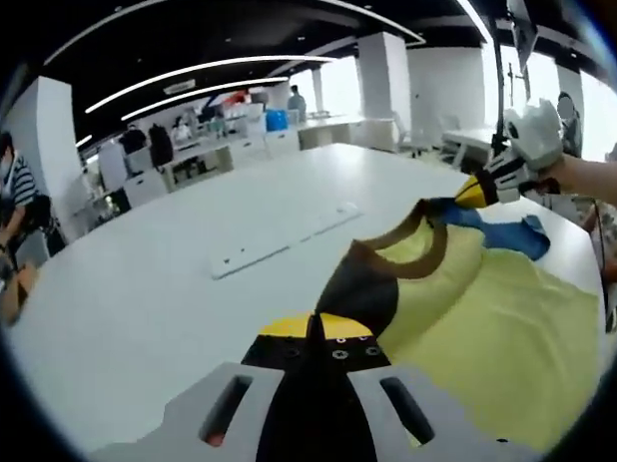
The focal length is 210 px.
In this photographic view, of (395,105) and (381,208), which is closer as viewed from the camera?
(381,208)

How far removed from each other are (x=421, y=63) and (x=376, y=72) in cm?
114.6

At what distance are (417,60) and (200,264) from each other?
4990 mm

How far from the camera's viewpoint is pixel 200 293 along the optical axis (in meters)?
0.26

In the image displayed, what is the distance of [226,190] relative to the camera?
0.60 m

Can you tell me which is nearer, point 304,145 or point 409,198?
point 409,198

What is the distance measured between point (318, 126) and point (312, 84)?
3.69 meters

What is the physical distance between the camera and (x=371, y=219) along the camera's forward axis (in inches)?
14.49

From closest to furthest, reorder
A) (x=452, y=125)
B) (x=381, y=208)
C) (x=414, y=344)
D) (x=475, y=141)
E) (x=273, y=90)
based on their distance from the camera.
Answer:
(x=414, y=344)
(x=381, y=208)
(x=475, y=141)
(x=452, y=125)
(x=273, y=90)

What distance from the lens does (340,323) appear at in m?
0.10

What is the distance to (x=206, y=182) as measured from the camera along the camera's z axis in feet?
2.37

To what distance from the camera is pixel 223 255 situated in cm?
32.2

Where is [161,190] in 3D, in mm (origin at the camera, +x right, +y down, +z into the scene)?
(-1474, -396, 1714)

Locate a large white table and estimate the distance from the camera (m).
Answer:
(185, 289), 0.263 m

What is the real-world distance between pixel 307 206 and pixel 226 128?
5.56 meters

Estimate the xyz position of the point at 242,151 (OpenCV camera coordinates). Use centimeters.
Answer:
(-67.6, -80.3, 196.3)

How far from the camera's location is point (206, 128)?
183.53 inches

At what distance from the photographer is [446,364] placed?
12.9 cm
